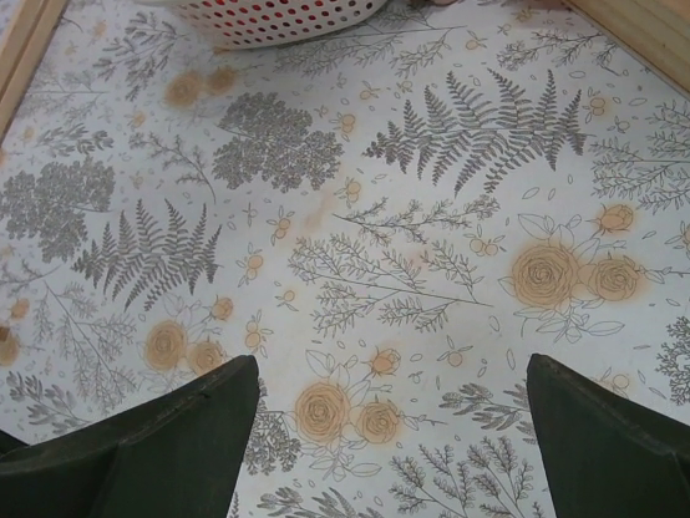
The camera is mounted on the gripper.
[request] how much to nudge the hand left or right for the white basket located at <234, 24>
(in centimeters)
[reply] left: 12.9 cm
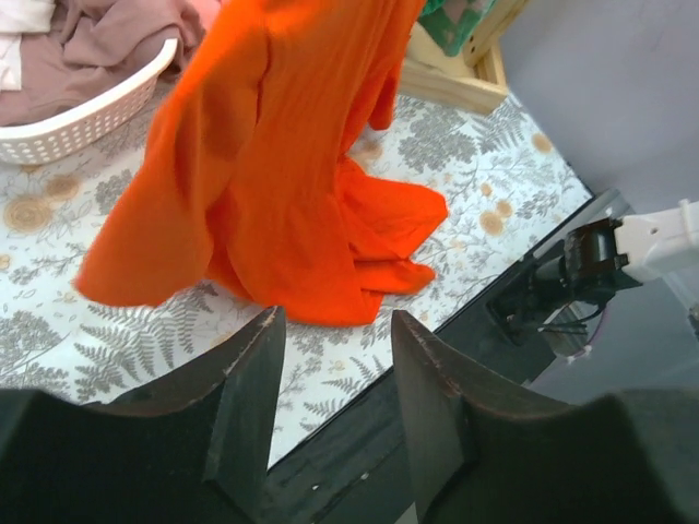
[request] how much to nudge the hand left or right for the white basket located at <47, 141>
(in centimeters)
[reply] left: 26.8 cm
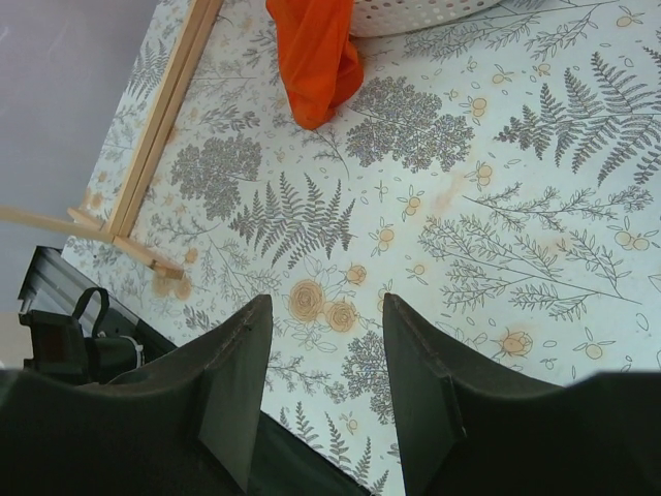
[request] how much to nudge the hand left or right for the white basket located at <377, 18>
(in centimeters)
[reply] right: 4.1 cm
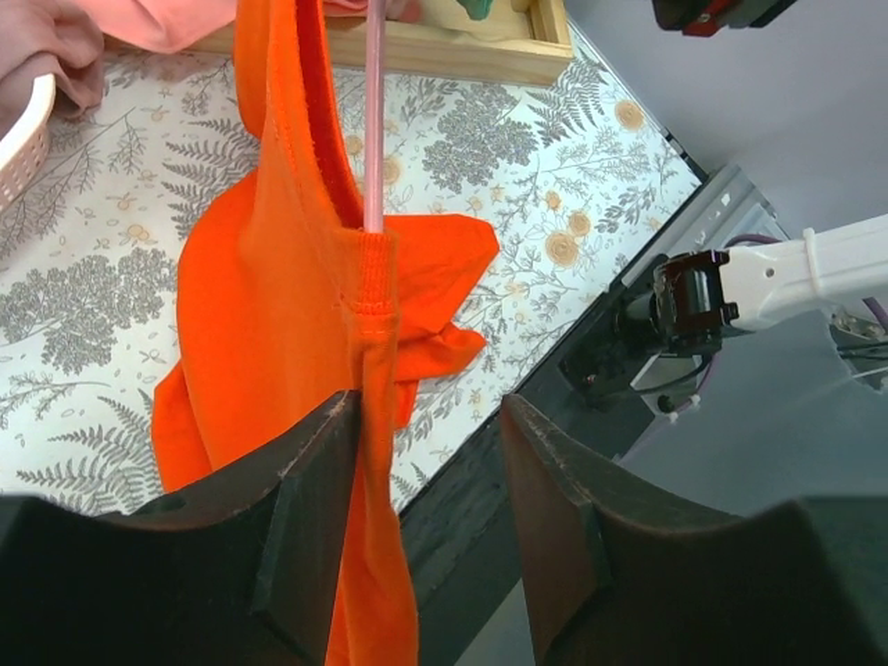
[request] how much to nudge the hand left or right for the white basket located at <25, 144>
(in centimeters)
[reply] left: 27.0 cm
